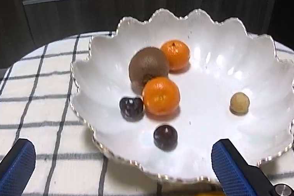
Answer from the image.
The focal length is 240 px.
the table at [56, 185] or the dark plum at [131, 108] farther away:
dark plum
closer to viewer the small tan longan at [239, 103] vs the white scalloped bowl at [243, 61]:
small tan longan
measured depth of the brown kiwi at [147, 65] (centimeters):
30.3
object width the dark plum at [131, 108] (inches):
1.1
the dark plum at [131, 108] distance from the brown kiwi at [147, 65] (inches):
2.3
